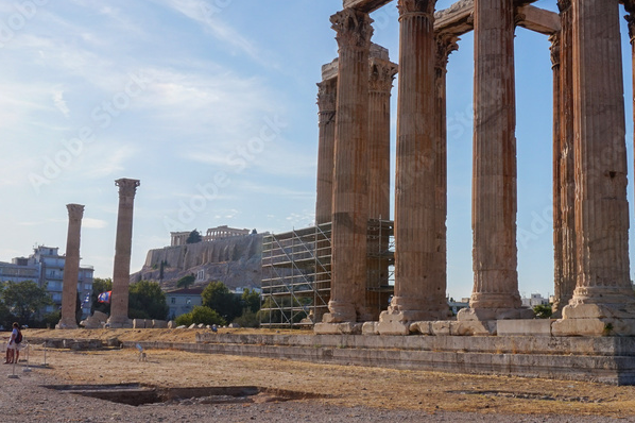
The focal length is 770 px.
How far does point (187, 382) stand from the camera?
17326 millimetres

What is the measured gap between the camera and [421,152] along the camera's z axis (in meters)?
28.1

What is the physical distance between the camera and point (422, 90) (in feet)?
93.5

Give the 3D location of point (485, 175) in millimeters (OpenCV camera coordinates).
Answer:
(5426, -1153, 24670)

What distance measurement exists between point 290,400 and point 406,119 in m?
16.2

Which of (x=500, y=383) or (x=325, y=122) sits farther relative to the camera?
(x=325, y=122)

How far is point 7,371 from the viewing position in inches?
863

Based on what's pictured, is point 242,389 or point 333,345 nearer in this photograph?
point 242,389

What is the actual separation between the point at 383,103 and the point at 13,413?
103ft

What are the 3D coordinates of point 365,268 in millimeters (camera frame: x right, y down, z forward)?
(2142, 2496, 34091)

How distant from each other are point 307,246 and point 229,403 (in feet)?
96.3

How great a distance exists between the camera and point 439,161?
116ft

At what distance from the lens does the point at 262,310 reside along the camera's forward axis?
4654 cm

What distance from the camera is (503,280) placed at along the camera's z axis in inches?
946

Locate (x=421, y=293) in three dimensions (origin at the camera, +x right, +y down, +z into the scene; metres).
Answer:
(3.69, 2.92, 27.50)

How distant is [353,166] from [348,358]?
31.9ft

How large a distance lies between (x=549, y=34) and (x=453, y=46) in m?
4.35

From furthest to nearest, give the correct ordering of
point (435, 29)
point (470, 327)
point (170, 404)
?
1. point (435, 29)
2. point (470, 327)
3. point (170, 404)

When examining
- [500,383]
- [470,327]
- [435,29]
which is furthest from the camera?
[435,29]

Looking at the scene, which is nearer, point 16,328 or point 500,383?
point 500,383

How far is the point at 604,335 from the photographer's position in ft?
61.8

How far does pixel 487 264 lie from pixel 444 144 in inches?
504

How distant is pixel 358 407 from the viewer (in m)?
12.8
